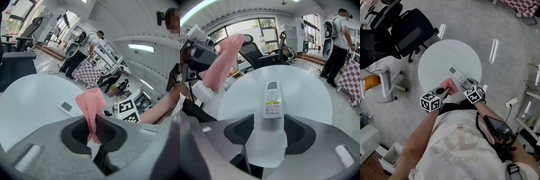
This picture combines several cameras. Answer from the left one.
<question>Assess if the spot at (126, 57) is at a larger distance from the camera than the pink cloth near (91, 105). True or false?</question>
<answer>True.</answer>
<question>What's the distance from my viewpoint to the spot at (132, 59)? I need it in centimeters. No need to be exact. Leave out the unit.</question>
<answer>283</answer>
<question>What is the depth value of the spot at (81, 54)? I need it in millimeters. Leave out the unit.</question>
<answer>1312</answer>
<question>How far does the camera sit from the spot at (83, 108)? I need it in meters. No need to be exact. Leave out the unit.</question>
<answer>0.10</answer>
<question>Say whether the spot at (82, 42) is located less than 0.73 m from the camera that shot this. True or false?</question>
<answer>False.</answer>
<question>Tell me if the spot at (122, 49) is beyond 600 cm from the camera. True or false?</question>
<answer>False.</answer>
